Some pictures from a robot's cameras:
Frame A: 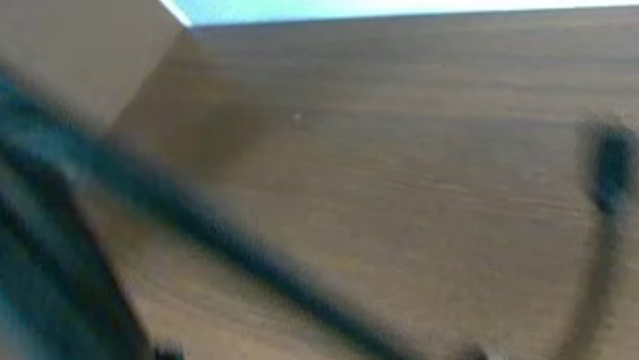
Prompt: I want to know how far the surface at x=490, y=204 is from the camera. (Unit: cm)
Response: Relative to the camera, the surface at x=490, y=204 sits at a depth of 57.7 centimeters.

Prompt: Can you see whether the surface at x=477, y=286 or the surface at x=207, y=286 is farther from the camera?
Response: Ranking the surface at x=477, y=286 and the surface at x=207, y=286 by depth, the farther comes out as the surface at x=207, y=286.

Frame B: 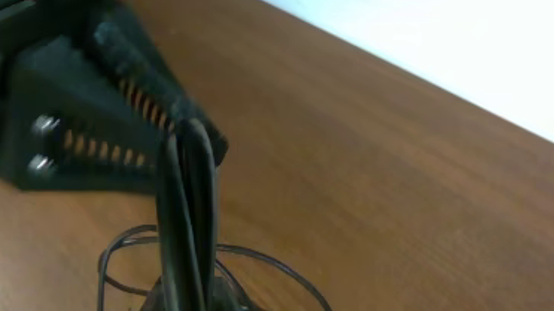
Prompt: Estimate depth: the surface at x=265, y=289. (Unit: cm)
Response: The distance from the camera to the surface at x=265, y=289 comes out to 51.8 centimeters.

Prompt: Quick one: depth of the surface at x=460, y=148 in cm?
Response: The camera sees the surface at x=460, y=148 at a depth of 65.0 centimeters.

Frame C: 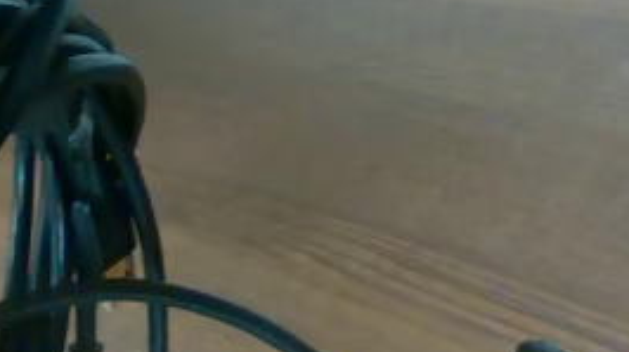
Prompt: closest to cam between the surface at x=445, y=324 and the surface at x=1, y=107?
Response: Measured from the camera, the closer of the surface at x=445, y=324 and the surface at x=1, y=107 is the surface at x=1, y=107.

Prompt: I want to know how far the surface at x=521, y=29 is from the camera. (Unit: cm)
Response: Along the camera's viewing axis, the surface at x=521, y=29 is 61.9 centimeters out.

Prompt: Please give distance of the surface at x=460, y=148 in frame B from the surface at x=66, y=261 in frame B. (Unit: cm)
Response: Measured point to point, the surface at x=460, y=148 in frame B and the surface at x=66, y=261 in frame B are 49.8 centimeters apart.

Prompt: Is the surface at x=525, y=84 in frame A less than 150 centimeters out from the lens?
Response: Yes

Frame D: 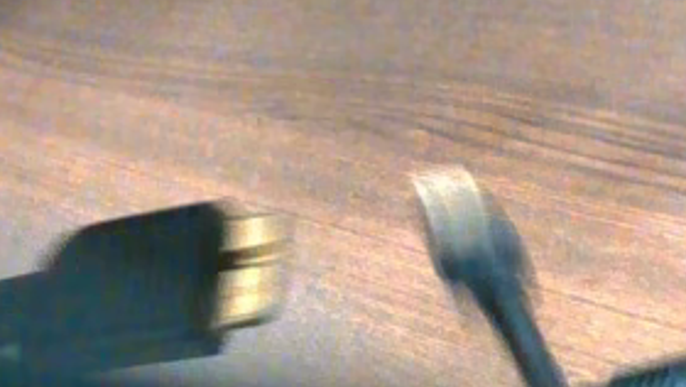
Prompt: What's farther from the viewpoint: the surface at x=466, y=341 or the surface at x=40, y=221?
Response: In this photo, of the surface at x=466, y=341 and the surface at x=40, y=221, the more distant one is the surface at x=40, y=221.

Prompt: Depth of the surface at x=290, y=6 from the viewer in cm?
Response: The photo places the surface at x=290, y=6 at a depth of 57.5 centimeters.

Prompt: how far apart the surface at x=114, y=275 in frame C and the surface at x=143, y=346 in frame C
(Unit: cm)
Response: The distance from the surface at x=114, y=275 in frame C to the surface at x=143, y=346 in frame C is 32.9 centimeters.

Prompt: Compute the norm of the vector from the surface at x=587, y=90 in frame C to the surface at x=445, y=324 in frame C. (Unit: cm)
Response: distance from the surface at x=587, y=90 in frame C to the surface at x=445, y=324 in frame C is roughly 20.3 centimeters

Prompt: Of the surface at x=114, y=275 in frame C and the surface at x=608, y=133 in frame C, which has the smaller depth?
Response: Between the surface at x=608, y=133 in frame C and the surface at x=114, y=275 in frame C, the nearer to the camera turns out to be the surface at x=114, y=275 in frame C.

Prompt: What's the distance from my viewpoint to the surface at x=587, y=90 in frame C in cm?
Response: The estimated depth of the surface at x=587, y=90 in frame C from the camera is 56.7 centimeters.

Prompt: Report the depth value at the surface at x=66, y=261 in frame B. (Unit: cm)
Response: The estimated depth of the surface at x=66, y=261 in frame B from the camera is 52.3 centimeters.

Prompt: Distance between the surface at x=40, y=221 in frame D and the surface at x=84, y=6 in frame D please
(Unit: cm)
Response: The Euclidean distance from the surface at x=40, y=221 in frame D to the surface at x=84, y=6 in frame D measures 19.2 centimeters.

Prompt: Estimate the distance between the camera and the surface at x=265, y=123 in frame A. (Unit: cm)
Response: The depth of the surface at x=265, y=123 in frame A is 85.4 centimeters.

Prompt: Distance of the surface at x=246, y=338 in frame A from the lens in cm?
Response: Relative to the camera, the surface at x=246, y=338 in frame A sits at a depth of 65.0 centimeters.

